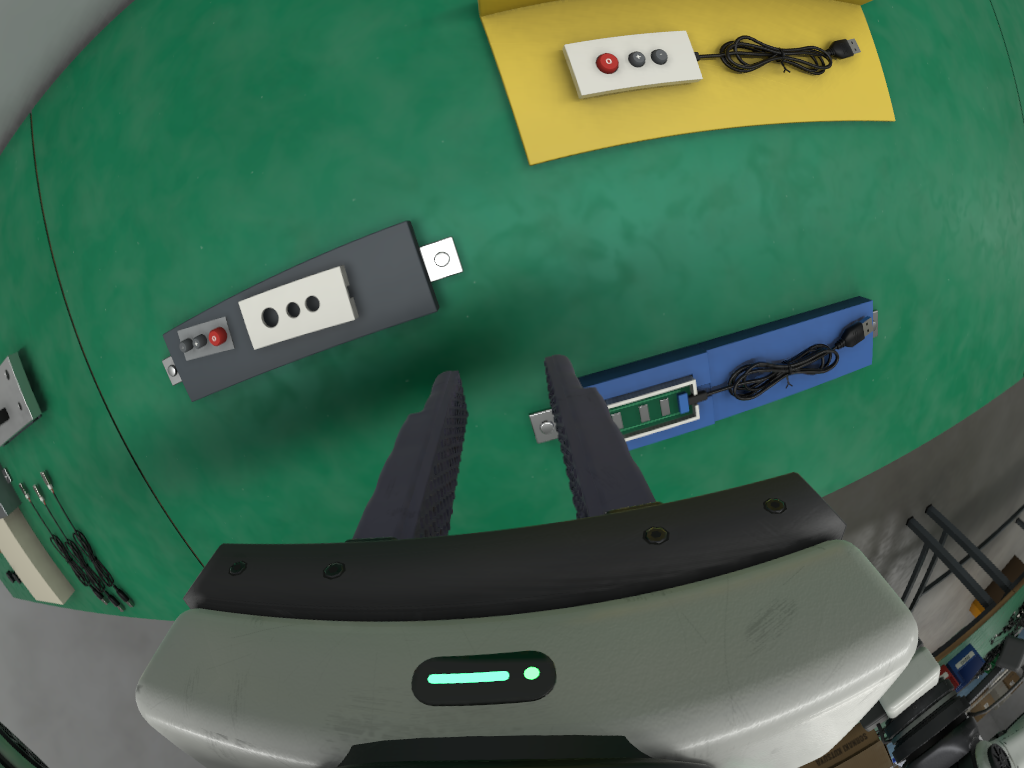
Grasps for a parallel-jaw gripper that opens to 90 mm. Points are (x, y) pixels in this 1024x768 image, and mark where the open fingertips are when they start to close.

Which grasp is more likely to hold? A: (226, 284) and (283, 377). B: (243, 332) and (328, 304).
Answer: A

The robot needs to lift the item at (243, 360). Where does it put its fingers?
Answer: [[273, 259], [315, 368]]

